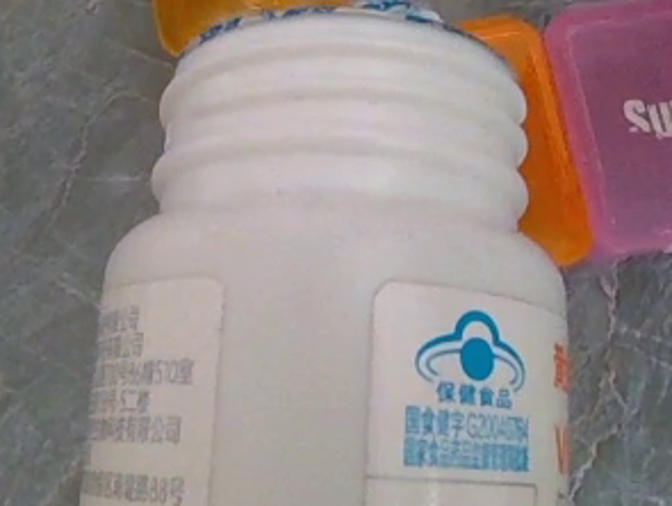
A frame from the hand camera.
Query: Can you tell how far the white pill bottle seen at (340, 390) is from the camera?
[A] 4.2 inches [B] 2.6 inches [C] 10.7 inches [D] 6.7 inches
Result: [B] 2.6 inches
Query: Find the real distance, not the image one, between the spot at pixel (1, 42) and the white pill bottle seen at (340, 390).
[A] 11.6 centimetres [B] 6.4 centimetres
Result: [A] 11.6 centimetres
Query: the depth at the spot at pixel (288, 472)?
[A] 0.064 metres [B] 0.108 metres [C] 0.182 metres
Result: [A] 0.064 metres
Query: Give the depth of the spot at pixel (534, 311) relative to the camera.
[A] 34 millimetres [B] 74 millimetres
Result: [B] 74 millimetres
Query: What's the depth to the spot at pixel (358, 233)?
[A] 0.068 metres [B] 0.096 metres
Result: [A] 0.068 metres
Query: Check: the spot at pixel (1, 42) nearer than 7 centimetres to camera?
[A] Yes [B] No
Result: [B] No
